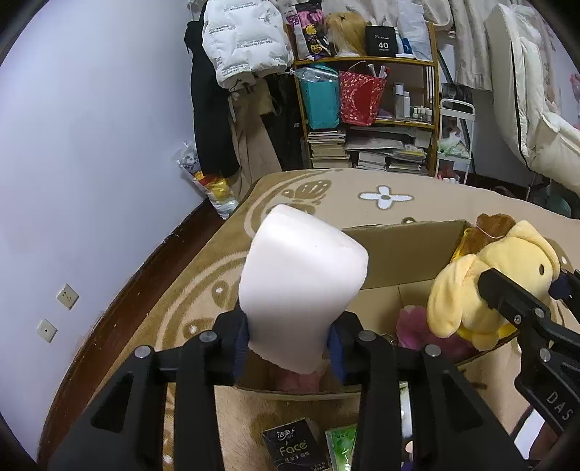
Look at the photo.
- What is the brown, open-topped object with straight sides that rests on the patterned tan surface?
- It is an open cardboard box.
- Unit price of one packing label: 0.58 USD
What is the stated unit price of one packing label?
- The stated unit price is 0.58 USD.
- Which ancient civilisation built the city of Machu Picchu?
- The Inca civilisation
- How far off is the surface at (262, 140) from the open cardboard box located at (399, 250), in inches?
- Approximately 38.2 inches
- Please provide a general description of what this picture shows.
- The picture shows black robotic grippers around an open box on a patterned tan surface, with a white object and a soft yellow item in front of it and a cluttered shelf and hanging clothes in the background.
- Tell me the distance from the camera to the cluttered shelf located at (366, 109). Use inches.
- Approximately 32.3 inches
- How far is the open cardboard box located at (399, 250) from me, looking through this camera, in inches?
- Approximately 8.7 inches
